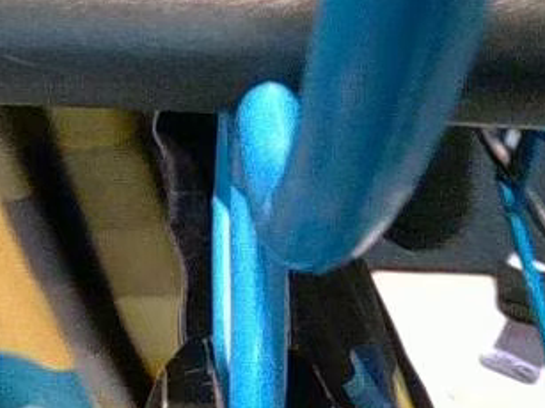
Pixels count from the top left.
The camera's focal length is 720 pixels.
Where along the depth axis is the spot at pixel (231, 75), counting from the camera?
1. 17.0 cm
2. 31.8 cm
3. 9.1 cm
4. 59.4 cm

3

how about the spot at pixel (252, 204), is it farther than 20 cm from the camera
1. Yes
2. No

2

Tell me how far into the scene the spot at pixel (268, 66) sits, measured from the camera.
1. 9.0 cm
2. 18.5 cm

1

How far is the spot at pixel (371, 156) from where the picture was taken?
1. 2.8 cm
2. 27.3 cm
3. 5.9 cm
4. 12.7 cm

3

